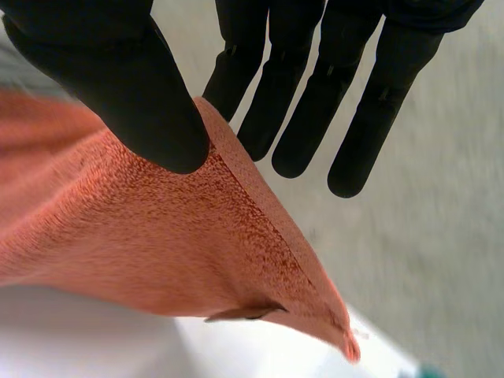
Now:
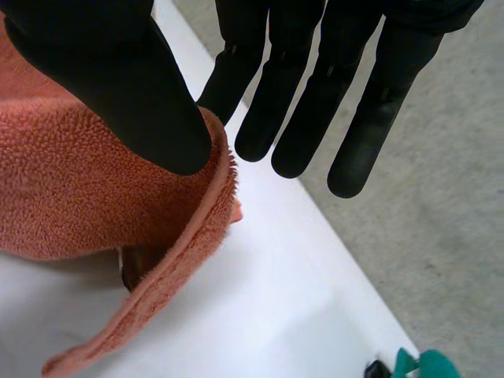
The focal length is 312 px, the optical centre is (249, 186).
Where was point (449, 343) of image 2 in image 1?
[450, 356]
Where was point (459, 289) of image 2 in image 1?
[438, 301]
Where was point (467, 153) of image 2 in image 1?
[400, 183]
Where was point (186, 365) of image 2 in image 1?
out of view
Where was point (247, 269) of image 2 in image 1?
[242, 347]
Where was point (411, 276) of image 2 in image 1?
[395, 302]
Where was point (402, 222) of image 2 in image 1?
[371, 255]
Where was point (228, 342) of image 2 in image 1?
out of view
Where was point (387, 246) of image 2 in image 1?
[366, 280]
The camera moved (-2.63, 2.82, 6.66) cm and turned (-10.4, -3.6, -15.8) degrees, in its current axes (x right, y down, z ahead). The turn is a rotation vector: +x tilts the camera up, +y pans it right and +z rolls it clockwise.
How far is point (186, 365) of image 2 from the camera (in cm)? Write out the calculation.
Match in image 1: out of view, so can't triangulate
Depth ≈ 22.9 cm
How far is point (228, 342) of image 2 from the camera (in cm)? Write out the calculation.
Match in image 1: out of view, so can't triangulate
Depth ≈ 26.8 cm
